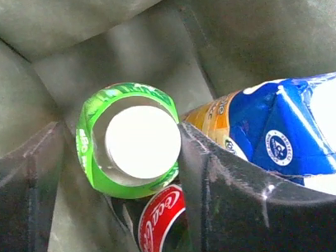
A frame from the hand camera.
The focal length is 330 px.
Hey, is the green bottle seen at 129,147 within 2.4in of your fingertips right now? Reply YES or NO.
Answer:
YES
